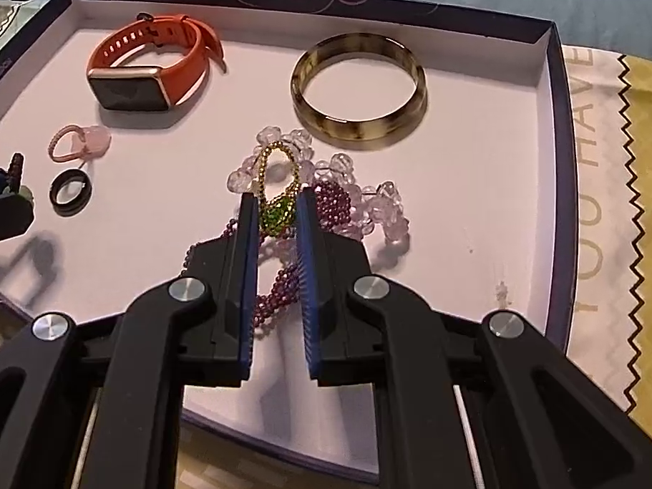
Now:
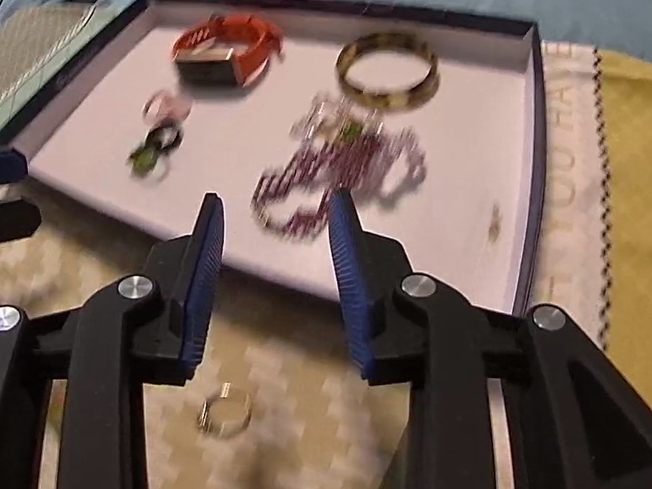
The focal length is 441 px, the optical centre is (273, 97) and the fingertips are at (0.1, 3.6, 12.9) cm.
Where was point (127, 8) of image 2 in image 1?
[47, 6]
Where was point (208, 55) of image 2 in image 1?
[130, 70]
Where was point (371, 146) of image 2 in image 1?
[336, 200]
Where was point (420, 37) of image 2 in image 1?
[401, 39]
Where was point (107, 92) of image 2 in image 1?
[22, 115]
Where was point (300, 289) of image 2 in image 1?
[232, 434]
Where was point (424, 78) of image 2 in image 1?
[409, 98]
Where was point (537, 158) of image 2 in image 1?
[563, 212]
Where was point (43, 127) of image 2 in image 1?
out of view
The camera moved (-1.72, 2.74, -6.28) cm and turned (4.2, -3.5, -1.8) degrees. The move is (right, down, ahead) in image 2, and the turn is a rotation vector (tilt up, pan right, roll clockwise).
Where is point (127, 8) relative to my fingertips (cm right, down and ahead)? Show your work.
Same point in image 1: (47, 6)
Lens distortion: too large to triangulate
Depth by eye ≈ 34.0 cm
Right of the camera ≈ -11.9 cm
Down from the camera ≈ -7.2 cm
From the fingertips = (right, down, depth) - fingertips = (-11.9, -7.2, 34.0) - (0.1, 3.6, 12.9) = (-12.0, -10.8, 21.1) cm
Between the fingers? no
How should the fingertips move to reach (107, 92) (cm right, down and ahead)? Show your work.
Same point in image 1: (22, 115)
Lens distortion: too large to triangulate
Depth by eye ≈ 30.9 cm
Right of the camera ≈ -12.2 cm
Down from the camera ≈ -0.4 cm
From the fingertips = (right, down, depth) - fingertips = (-12.2, -0.4, 30.9) - (0.1, 3.6, 12.9) = (-12.3, -4.0, 18.0) cm
Between the fingers? no
